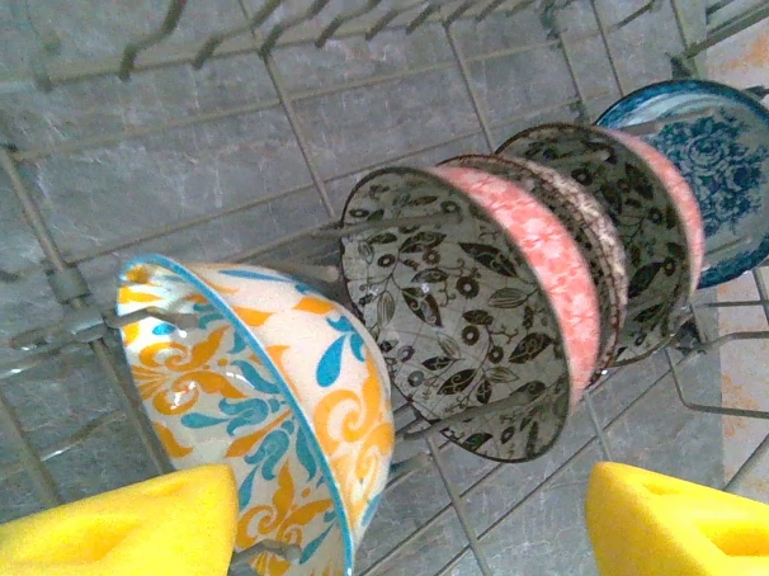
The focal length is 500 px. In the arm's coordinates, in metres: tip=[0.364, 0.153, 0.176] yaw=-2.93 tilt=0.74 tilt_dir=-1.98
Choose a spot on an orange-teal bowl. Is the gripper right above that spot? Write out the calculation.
Orange-teal bowl: pixel (254, 419)
Where the gripper would land: (349, 457)
Offset right in the image ≈ -0.004 m
Offset up in the image ≈ -0.001 m
Image right, in the arm's axes = (cos(yaw), sin(yaw)) = (cos(-2.93), sin(-2.93)) = (-0.978, -0.210)
Image up, in the arm's axes = (-sin(yaw), cos(yaw)) = (0.210, -0.978)
Move = offset right · image right + offset up · image up = -0.004 · (-0.978, -0.210) + (-0.001) · (0.210, -0.978) = (0.004, 0.002) m
Goal = tip + move = (0.364, 0.153) + (0.004, 0.002) = (0.368, 0.155) m
Distance to move = √(0.004² + 0.002²) = 0.004 m
Lined up (within 0.02 m)? 0.004 < 0.02, so yes
